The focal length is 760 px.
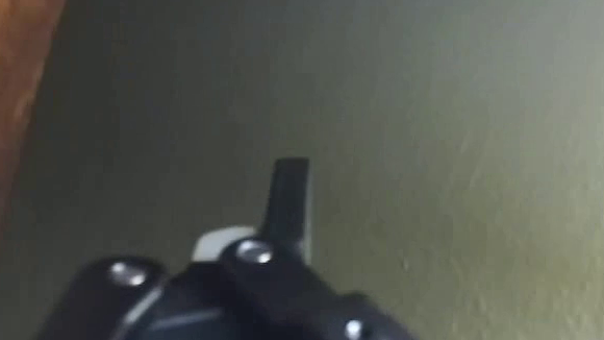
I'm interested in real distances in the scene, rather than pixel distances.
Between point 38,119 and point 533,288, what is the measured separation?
23.5cm

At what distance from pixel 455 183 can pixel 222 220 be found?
0.306 ft

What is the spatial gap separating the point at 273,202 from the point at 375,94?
0.589 feet

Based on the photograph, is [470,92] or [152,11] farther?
[152,11]

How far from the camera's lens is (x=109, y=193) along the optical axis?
0.330m

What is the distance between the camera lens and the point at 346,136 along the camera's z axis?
0.306 m

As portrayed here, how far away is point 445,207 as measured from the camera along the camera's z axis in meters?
0.278

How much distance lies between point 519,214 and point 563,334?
0.044 meters

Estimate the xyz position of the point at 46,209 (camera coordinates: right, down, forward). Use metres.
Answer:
(-0.110, 0.017, 0.336)

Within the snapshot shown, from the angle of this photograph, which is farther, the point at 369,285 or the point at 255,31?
the point at 255,31

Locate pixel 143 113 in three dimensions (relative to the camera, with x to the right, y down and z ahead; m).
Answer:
(-0.071, -0.026, 0.345)

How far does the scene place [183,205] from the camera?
0.316 meters

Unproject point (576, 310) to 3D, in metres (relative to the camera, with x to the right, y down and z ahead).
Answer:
(0.088, 0.045, 0.246)

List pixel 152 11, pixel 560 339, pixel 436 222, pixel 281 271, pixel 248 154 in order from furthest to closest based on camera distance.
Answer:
pixel 152 11 → pixel 248 154 → pixel 436 222 → pixel 560 339 → pixel 281 271

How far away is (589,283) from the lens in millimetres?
249

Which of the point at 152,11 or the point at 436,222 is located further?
the point at 152,11

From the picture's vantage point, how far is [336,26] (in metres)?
0.333

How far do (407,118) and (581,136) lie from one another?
6.6cm

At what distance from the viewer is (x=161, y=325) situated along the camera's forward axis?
4.40 inches

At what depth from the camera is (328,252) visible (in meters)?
0.285

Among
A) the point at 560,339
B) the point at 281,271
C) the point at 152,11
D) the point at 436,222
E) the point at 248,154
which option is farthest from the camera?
the point at 152,11

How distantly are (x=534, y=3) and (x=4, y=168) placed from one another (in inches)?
8.40

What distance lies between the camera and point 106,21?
376 mm
